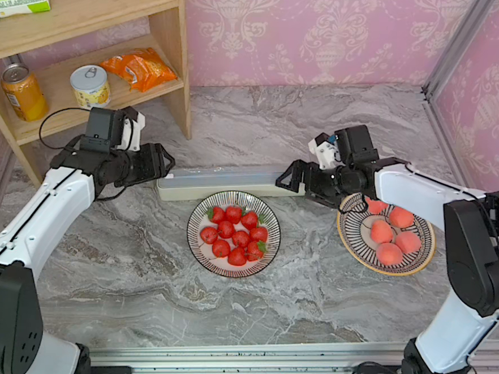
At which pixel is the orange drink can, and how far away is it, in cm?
(23, 90), 79.8 cm
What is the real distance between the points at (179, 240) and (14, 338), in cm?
52.7
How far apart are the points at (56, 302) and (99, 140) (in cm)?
40.2
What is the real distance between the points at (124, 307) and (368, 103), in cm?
84.0
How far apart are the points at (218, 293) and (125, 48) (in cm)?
60.2
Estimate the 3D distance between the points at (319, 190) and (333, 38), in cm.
46.8
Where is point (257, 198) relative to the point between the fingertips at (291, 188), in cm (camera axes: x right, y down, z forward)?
-7.6, 2.3, 0.7
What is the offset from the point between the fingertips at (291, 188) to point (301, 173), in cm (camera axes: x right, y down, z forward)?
0.5, -4.5, -8.6
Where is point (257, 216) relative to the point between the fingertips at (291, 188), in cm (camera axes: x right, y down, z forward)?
-7.6, 6.0, -0.7
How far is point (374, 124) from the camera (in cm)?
114.6
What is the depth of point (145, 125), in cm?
82.6
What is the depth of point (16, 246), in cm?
47.0
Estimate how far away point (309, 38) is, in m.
1.127
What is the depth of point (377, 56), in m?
1.182
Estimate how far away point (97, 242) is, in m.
0.936
